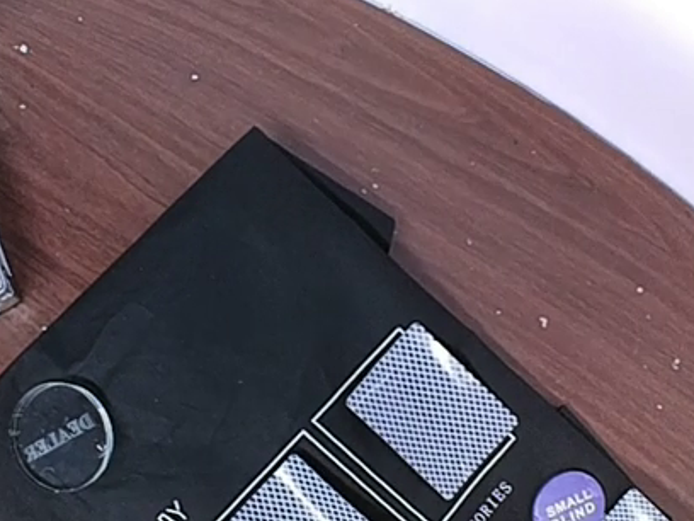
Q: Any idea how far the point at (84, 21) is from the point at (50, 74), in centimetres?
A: 5.3 cm
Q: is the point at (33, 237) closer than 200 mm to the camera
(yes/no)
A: No
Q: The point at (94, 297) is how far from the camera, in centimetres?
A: 30.5 cm
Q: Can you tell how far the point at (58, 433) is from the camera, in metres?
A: 0.274 m
